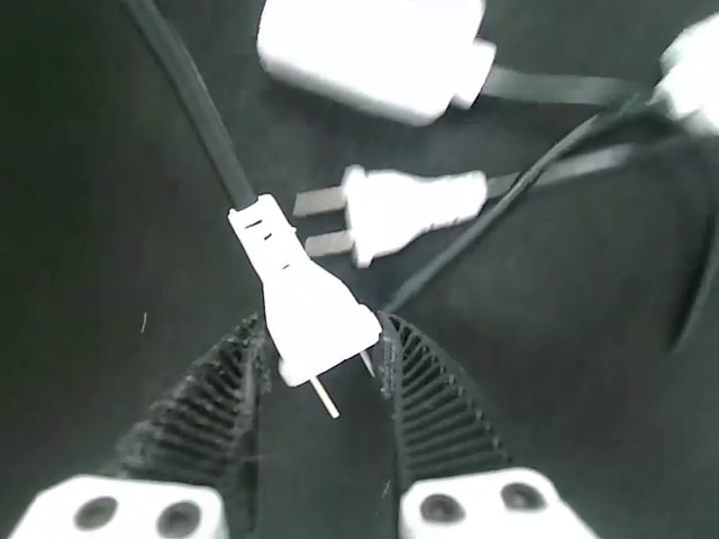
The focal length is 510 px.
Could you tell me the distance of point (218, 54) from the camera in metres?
0.136

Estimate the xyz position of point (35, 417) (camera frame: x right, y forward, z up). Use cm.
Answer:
(-9.5, 15.4, -4.7)

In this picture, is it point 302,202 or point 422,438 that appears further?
point 302,202

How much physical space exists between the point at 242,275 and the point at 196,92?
5.2cm

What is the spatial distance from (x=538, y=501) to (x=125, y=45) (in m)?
0.139

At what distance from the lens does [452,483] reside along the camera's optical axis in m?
0.078

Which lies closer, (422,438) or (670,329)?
(422,438)

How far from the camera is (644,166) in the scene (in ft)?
0.496

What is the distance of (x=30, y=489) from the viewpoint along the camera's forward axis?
15.9 cm

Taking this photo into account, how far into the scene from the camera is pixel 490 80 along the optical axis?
0.142 meters

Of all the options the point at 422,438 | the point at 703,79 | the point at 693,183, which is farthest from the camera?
the point at 693,183

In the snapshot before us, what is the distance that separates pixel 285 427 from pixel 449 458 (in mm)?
84

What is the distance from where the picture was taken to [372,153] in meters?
0.144

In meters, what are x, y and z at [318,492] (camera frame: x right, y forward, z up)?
(-0.011, 0.167, -0.075)

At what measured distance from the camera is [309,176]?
0.144 metres

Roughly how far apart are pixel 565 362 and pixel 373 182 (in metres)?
0.085

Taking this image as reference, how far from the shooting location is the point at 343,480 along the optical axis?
6.55 inches

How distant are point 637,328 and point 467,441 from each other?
101 mm

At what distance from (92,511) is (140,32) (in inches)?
4.48

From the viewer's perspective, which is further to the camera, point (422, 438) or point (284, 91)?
point (284, 91)

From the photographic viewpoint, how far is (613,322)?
161mm

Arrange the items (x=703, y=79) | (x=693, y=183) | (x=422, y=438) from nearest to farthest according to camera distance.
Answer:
(x=422, y=438) < (x=703, y=79) < (x=693, y=183)

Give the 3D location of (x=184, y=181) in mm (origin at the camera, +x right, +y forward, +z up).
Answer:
(-47, 142, 22)
